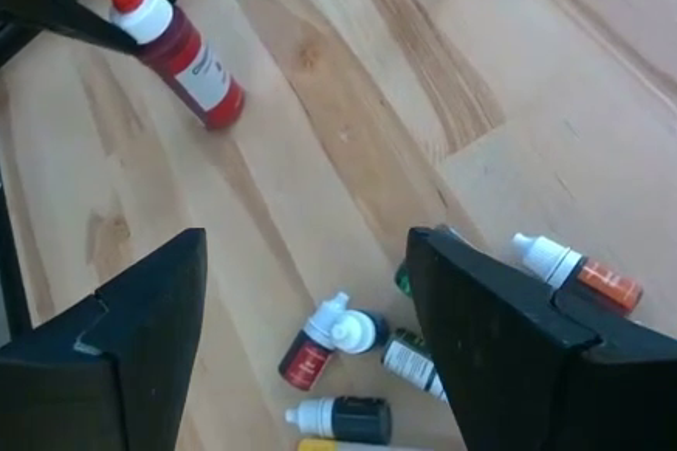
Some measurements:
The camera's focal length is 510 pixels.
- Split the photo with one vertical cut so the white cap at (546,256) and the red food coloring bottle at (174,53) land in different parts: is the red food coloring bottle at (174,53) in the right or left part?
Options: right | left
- left
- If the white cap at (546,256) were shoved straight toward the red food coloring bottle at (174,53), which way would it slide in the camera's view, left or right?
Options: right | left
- left
